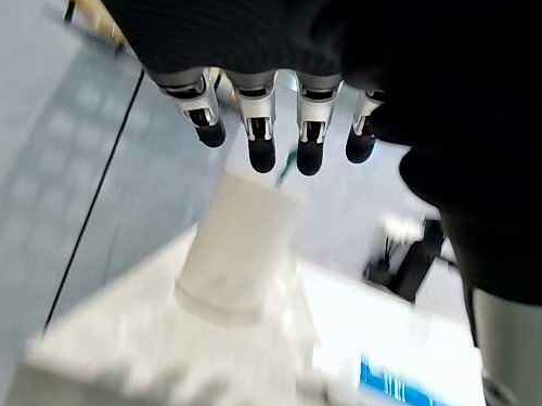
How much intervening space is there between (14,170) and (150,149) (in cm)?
23.5

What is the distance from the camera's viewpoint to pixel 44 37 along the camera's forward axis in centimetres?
65.2

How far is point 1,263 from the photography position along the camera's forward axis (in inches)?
26.19

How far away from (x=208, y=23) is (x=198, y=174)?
24.27 inches

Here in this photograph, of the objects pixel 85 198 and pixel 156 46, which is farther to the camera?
pixel 85 198

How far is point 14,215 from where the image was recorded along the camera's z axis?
0.664 meters

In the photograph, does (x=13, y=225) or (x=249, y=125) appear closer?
(x=249, y=125)

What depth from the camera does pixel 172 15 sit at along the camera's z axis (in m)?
0.067

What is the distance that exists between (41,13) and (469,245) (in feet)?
2.642

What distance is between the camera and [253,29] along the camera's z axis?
6.7 centimetres

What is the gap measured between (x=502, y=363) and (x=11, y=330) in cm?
81.6

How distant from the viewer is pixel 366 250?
2.239ft

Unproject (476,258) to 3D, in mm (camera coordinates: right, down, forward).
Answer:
(43, 12, 68)

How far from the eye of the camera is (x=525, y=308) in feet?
0.220

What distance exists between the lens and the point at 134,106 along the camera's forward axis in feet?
2.175

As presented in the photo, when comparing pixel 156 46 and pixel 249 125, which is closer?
pixel 156 46

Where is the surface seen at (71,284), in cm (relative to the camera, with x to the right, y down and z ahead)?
(-36.8, 15.2, 67.0)
